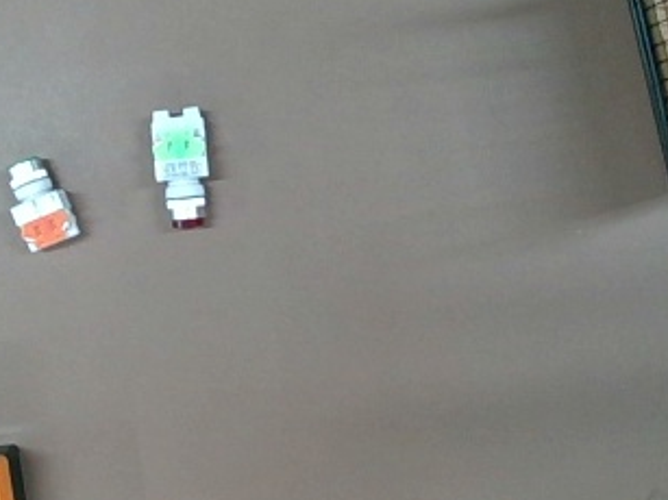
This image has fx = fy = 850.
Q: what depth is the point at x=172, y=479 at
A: 63.2 centimeters
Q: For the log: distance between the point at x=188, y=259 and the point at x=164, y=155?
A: 8.2 centimeters
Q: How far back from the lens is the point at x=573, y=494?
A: 66.8 centimeters
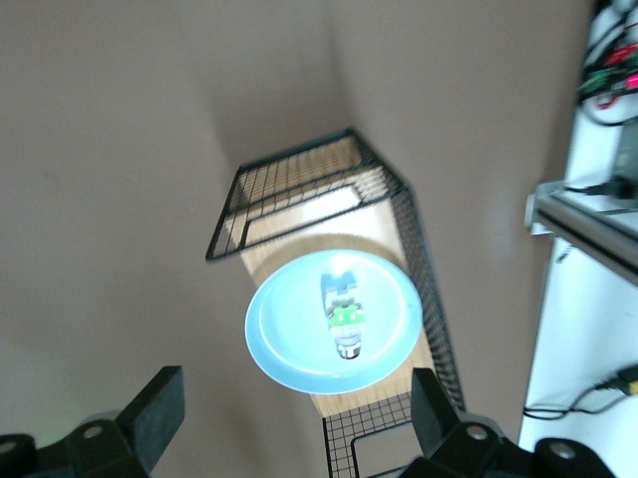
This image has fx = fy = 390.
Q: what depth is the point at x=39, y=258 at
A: 52.7 centimeters
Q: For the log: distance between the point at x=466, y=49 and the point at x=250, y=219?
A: 34.7 centimeters
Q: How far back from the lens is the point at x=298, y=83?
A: 46.1 centimeters
